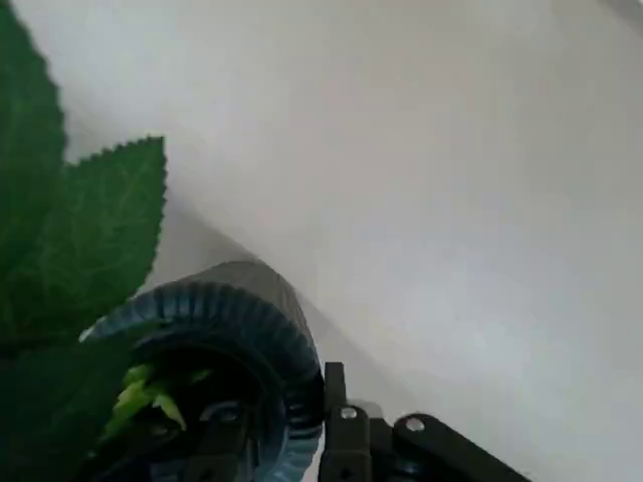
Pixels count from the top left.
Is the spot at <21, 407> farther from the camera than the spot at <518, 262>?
No.

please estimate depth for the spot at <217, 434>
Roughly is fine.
100 mm.

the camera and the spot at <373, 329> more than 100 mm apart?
Yes.

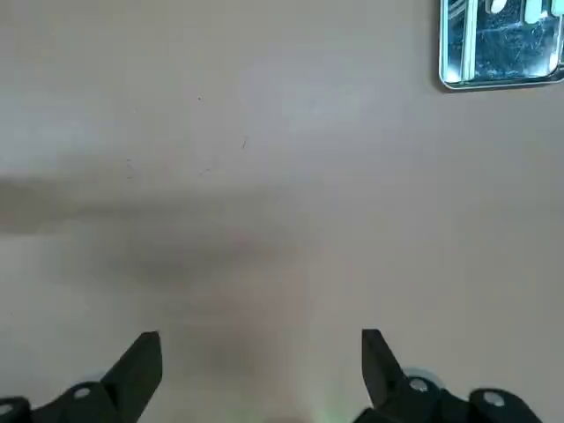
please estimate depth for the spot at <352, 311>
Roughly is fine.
604 mm.

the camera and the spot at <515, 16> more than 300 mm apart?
Yes.

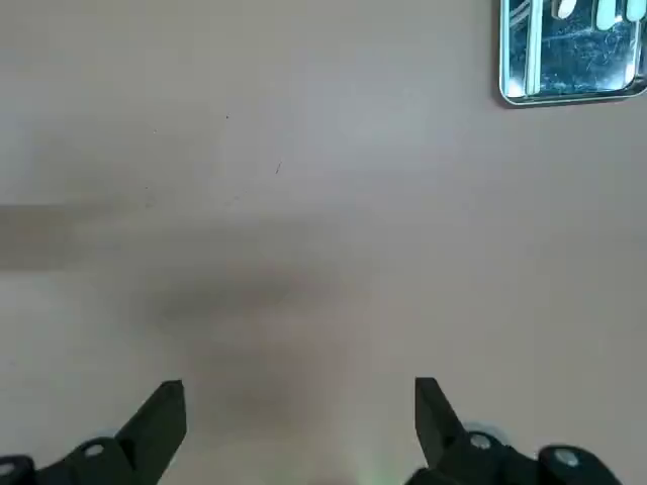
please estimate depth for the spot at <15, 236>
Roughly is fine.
569 mm.

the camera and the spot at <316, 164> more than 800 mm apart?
No.

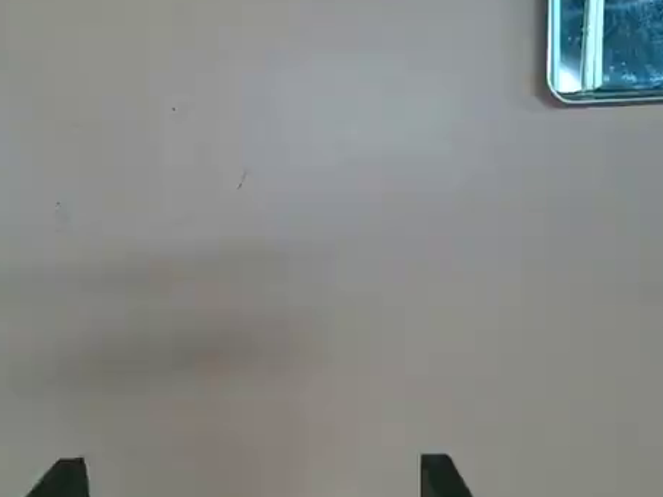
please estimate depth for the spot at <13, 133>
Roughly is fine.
551 mm.

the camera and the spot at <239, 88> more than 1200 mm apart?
No.

